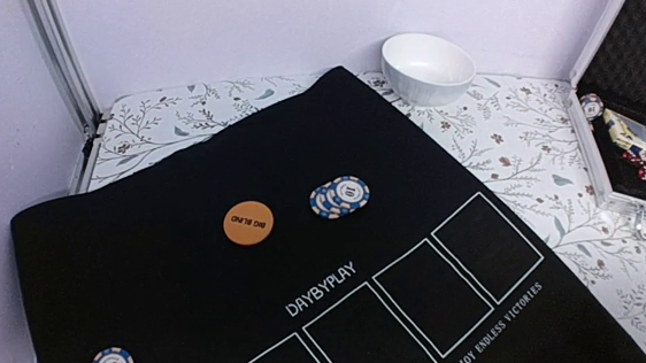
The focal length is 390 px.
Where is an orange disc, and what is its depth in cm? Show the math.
Position in the image: (250, 219)
Edge pixels: (224, 223), (272, 223)
Span in the image = 272 - 224 = 48 px
Actual span ≈ 4.7 cm
Distance = focal length · actual span / span in the image = 390 · 4.7 / 48 = 38.2 cm
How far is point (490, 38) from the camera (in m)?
0.49
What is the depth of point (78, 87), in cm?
43.1
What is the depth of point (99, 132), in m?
0.45
